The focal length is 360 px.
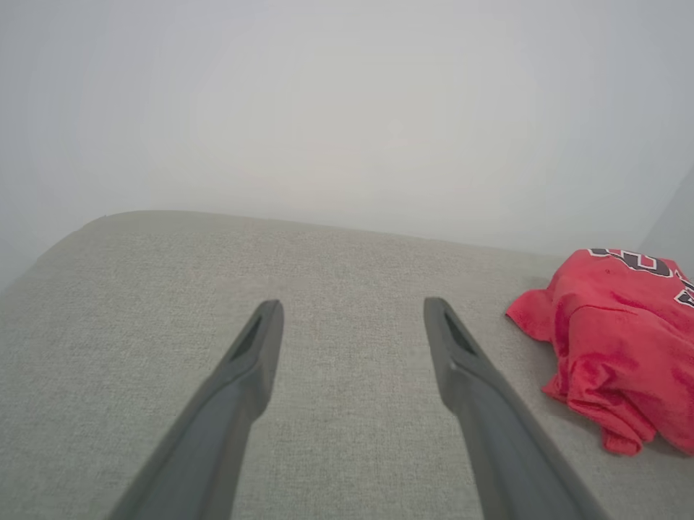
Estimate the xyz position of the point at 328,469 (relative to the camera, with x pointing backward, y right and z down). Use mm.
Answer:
(-225, -12, 131)

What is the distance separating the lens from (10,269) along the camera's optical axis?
2.091 feet

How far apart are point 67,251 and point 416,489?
41.6cm

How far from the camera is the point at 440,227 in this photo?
0.665 m

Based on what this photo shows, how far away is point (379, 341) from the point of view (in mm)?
307

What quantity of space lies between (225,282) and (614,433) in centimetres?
35.0

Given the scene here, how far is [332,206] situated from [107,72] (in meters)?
0.377

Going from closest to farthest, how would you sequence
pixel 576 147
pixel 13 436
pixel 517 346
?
pixel 13 436
pixel 517 346
pixel 576 147

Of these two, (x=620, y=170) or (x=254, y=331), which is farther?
(x=620, y=170)

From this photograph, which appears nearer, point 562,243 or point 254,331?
point 254,331

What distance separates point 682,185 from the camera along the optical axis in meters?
0.664

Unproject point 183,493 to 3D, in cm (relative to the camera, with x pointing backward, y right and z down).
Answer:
(-5.6, -2.6, 3.7)

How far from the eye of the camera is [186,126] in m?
0.532

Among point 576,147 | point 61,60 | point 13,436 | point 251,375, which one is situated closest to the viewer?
point 251,375

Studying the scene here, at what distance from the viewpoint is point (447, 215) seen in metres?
0.652

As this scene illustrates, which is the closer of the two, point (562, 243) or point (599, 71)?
point (599, 71)

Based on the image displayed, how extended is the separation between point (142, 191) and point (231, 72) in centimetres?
24.5

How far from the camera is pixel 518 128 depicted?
577 mm

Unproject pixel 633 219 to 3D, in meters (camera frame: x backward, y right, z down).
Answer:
(-0.700, 0.595, -0.085)

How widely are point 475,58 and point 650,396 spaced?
48.4cm

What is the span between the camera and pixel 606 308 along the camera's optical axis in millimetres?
276

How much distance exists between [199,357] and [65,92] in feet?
1.565

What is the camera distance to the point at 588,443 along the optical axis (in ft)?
0.837
